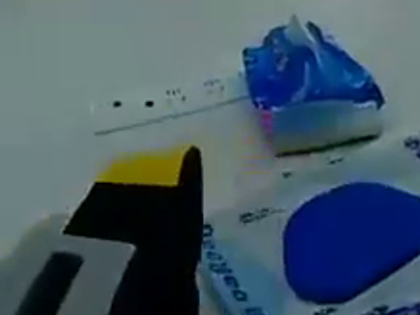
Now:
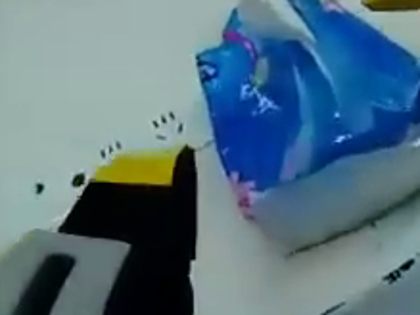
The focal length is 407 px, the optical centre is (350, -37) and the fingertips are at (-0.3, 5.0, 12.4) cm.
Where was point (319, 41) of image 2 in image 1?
[320, 51]
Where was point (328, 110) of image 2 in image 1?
[318, 80]
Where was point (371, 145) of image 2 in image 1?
[337, 96]
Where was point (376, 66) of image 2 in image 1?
[345, 68]
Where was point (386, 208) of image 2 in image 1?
[335, 143]
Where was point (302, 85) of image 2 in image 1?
[307, 67]
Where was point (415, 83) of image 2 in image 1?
[362, 80]
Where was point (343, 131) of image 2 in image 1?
[323, 89]
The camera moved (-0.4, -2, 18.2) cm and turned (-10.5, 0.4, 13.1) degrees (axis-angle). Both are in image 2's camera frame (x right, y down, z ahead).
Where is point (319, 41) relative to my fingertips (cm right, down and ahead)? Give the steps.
In image 1: (320, 51)
Lens distortion: small
With the camera's turn undone = (320, 51) rotated by (10.5, -0.4, -13.1) degrees = (330, -20)
Shift in y = -20 - 41 = -61 px
Pixels from centre = -20 - (-37) = 17 px
Depth = (focal length · move down - pixels from centre · move ahead) / shift = (407 · (-2) - 17 · 18.2) / (-61) = (-814 - 309.4) / (-61) = -1123.4 / (-61) = 18.4 cm
Right of the camera = (x - centre x) · depth / focal length = (319 - 350) · 18.4 / 407 = -1.4 cm
Down from the camera = (y - centre y) · depth / focal length = (41 - (-37)) · 18.4 / 407 = 3.5 cm
Offset = (right, down, depth) - fingertips = (-1.4, 3.5, 18.4) - (-0.3, 5.0, 12.4) = (-1.1, -1.5, 6.0) cm
Would closing now pinch that exact spot? no
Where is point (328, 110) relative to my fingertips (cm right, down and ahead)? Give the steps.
In image 1: (318, 80)
Lens distortion: small
With the camera's turn undone = (318, 80) rotated by (10.5, -0.4, -13.1) degrees = (334, 7)
Shift in y = 7 - 110 = -103 px
Pixels from centre = 7 - (-37) = 44 px
Depth = (focal length · move down - pixels from centre · move ahead) / shift = (407 · (-2) - 44 · 18.2) / (-103) = (-814 - 800.8) / (-103) = -1614.8 / (-103) = 15.7 cm
Right of the camera ≈ -0.9 cm
Down from the camera ≈ 6.0 cm
Offset = (right, down, depth) - fingertips = (-0.9, 6.0, 15.7) - (-0.3, 5.0, 12.4) = (-0.6, 1.0, 3.3) cm
Would closing now pinch that exact spot? no
